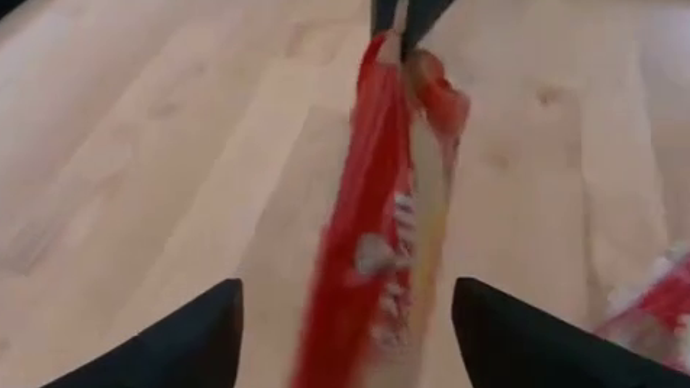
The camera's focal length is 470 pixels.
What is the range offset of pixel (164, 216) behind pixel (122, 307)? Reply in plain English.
4.0 centimetres behind.

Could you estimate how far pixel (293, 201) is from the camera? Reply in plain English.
Around 28.7 centimetres.

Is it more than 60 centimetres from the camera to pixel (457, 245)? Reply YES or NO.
NO

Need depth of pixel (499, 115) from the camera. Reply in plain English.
About 35.0 centimetres.

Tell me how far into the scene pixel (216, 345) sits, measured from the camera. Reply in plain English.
The camera is 8.1 centimetres from pixel (216, 345).

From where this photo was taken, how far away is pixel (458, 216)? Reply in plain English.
Somewhere near 28.7 centimetres.

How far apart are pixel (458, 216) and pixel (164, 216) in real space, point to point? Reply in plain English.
Around 17.6 centimetres, point to point.

